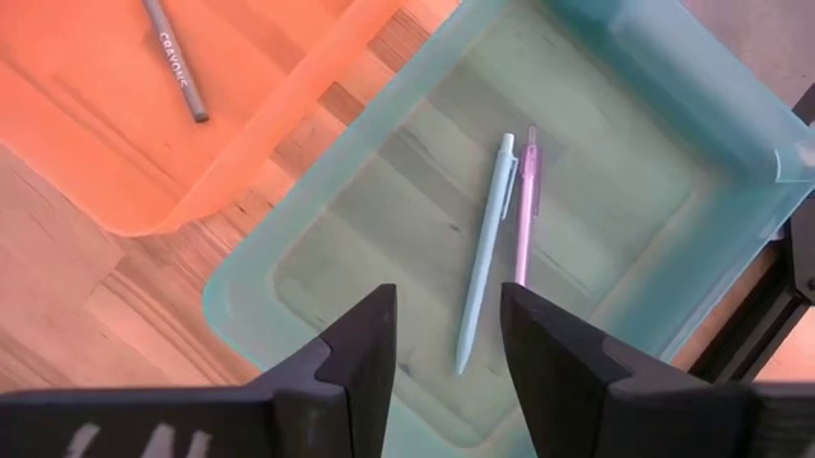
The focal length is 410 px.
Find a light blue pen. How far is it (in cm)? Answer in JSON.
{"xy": [504, 169], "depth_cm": 25.2}
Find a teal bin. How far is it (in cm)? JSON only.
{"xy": [680, 150], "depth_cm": 26.4}
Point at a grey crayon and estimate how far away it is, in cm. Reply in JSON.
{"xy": [182, 76], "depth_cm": 23.1}
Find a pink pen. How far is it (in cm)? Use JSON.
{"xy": [530, 160], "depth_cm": 25.1}
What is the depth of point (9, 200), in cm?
23.2
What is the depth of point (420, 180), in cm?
25.2
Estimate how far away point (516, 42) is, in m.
0.255
